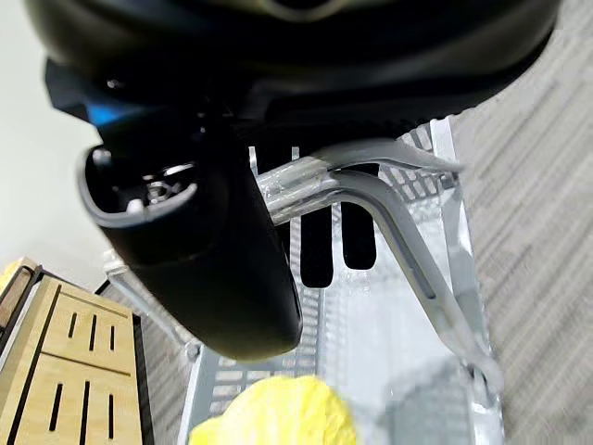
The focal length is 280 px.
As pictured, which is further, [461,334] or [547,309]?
[547,309]

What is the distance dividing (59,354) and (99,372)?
0.16 meters

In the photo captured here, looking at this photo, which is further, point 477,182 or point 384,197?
point 477,182

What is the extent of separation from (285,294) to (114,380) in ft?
4.55

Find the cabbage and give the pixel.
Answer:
(279, 414)

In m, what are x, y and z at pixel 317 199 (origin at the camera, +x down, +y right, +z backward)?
(-0.011, 0.008, -0.097)

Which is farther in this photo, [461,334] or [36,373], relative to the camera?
[36,373]

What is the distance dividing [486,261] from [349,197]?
0.77 m

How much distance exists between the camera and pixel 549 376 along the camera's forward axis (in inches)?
20.36

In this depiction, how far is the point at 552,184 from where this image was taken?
707mm

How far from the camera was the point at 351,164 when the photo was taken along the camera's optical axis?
9.4cm

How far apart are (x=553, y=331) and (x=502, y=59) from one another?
2.376 feet

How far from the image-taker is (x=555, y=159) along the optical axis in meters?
0.74

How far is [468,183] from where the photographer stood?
2.878 ft

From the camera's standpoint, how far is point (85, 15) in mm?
41

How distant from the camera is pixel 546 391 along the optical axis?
1.672ft

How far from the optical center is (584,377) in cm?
48.7

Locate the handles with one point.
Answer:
[389, 209]

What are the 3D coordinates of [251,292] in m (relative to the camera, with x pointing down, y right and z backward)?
(0.015, -0.011, -0.068)
